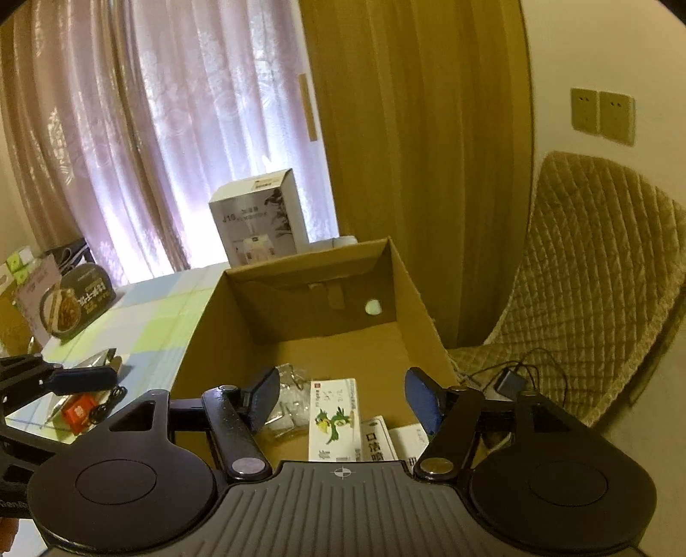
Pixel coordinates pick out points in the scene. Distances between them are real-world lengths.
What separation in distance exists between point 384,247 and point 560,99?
21.58 inches

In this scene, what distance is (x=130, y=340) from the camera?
0.51 m

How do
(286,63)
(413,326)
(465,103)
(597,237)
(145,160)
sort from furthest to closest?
(145,160) > (286,63) > (465,103) > (597,237) > (413,326)

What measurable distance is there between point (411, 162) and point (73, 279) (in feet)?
2.62

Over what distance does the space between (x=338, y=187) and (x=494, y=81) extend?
0.43 meters

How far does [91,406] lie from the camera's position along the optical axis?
360 mm

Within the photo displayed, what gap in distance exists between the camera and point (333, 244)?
67.9 centimetres

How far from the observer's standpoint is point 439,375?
22.7cm

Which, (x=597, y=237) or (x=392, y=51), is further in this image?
(x=392, y=51)

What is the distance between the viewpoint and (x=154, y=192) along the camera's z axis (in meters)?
1.29

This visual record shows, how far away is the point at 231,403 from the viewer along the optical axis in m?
0.09

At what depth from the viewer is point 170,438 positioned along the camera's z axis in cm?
6.2

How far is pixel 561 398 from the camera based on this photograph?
1.748ft

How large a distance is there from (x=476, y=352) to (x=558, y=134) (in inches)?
22.60

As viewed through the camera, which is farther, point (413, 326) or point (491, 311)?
point (491, 311)

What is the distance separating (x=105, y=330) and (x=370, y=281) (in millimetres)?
573

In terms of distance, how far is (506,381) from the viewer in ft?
1.97

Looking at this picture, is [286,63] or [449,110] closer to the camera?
[449,110]

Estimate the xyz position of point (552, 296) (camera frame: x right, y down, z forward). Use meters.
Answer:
(0.450, 0.000, 0.578)

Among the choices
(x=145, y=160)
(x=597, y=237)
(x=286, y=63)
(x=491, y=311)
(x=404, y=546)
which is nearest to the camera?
(x=404, y=546)

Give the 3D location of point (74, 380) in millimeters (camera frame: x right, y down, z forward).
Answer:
(-180, 57, 156)

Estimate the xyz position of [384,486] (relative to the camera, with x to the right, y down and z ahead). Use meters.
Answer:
(0.008, 0.034, 0.050)

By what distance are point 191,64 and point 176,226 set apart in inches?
31.02
